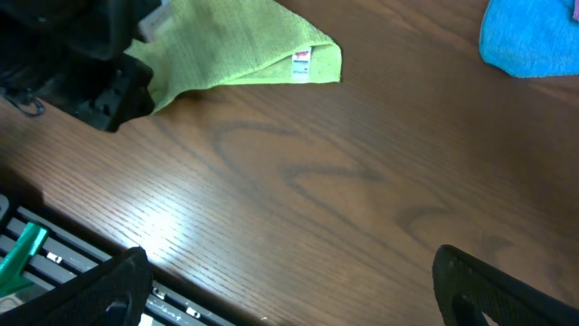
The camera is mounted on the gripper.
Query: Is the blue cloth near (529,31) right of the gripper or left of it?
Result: right
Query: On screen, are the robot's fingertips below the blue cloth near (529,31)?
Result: yes
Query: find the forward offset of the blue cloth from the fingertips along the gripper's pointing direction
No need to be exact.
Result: 311 mm
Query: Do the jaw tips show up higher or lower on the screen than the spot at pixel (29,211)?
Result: lower
